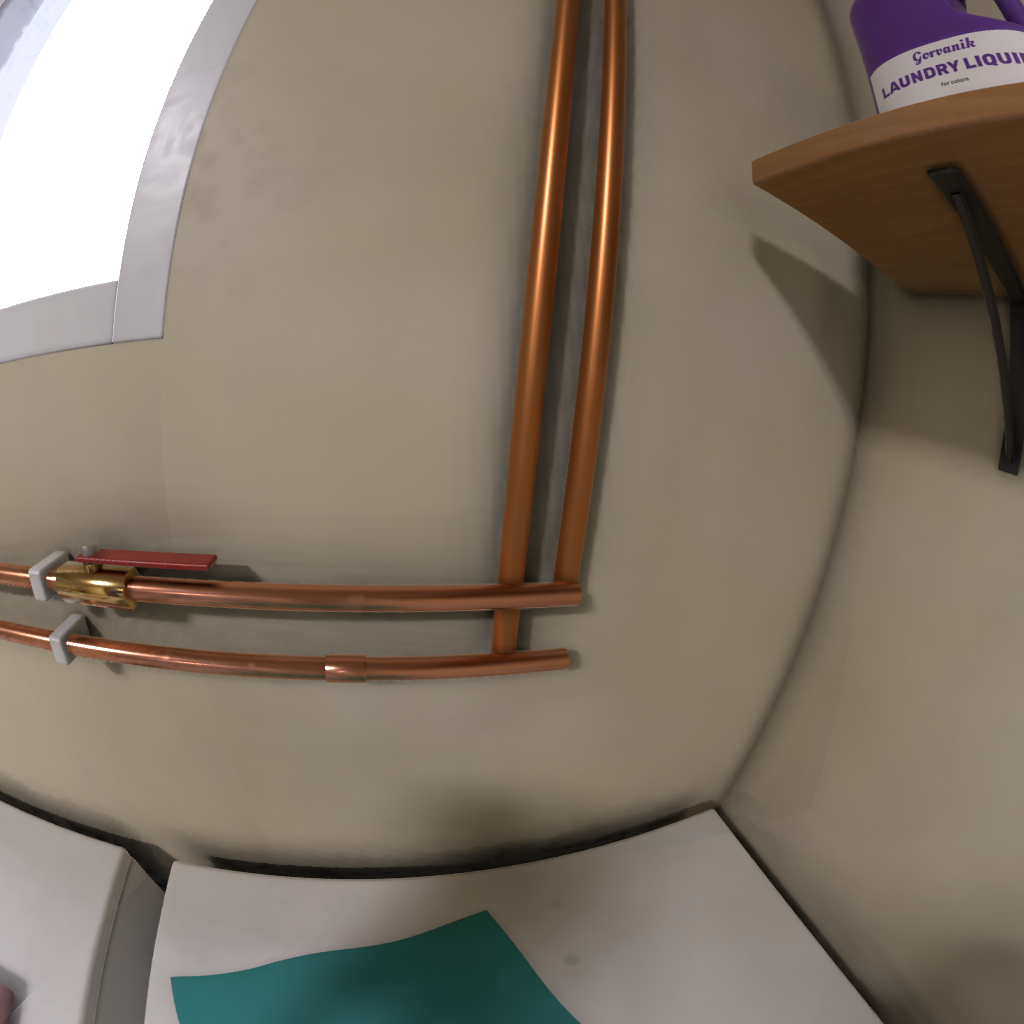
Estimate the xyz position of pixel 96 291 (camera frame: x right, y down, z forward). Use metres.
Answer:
(-0.247, -0.131, 0.155)

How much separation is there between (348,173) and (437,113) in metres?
0.065

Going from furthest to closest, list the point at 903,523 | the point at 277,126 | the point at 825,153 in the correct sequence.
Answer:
the point at 903,523
the point at 277,126
the point at 825,153

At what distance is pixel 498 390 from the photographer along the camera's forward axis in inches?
9.41

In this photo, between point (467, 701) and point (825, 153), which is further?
point (467, 701)

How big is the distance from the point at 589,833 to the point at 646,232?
1.853 feet

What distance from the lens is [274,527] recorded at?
22.7 centimetres

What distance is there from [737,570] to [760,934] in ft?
1.215

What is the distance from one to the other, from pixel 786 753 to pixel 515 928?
34.3cm

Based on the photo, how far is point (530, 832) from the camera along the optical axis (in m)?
0.371

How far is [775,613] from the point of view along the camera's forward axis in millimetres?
363

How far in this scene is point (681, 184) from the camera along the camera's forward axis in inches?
8.85

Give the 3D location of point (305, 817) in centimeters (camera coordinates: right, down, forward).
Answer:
(-18.4, 27.2, 29.7)

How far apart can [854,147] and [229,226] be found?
0.329 metres

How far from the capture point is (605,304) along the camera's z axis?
21.6cm

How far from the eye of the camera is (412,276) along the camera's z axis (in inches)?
8.20

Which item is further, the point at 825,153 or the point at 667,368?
the point at 667,368

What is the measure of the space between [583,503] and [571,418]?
5.1 cm

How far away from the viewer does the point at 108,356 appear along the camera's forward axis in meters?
0.169

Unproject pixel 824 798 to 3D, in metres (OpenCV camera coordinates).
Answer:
(0.332, 0.304, 0.314)

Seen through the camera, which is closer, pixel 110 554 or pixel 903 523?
pixel 110 554

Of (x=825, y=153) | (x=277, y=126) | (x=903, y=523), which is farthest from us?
(x=903, y=523)

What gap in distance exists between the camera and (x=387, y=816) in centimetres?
31.7
